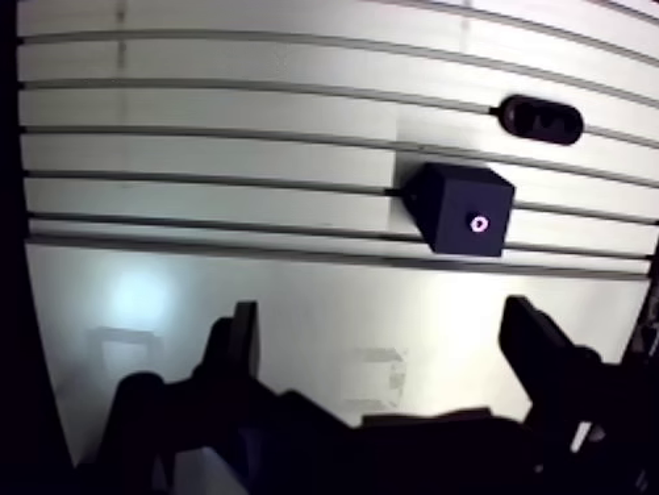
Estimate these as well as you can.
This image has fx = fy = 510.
How far away from the viewer does the counter at (199, 184) sit?
=> Around 50.8 centimetres
Can you tell how far the cube at (442, 212) is from the camera?
=> Around 46.5 centimetres
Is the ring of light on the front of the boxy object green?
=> No, it's pinkish-white.
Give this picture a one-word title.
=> Reach
Depth estimate for the point at (642, 32), please.
=> Around 47.1 centimetres
The cube at (442, 212) to the low black oval holder at (508, 119), how far?
=> Around 13.3 centimetres
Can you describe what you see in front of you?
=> My dark gripper fingers are open over a pale, shiny surface. Beyond them, a dark boxy object with a glowing ring on its front sits on a panel crossed by long grooves. A dark, rounded, elongated piece lies farther back on the same panel.
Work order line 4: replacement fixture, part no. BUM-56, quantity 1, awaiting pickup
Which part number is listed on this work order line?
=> The part number listed is BUM-56.
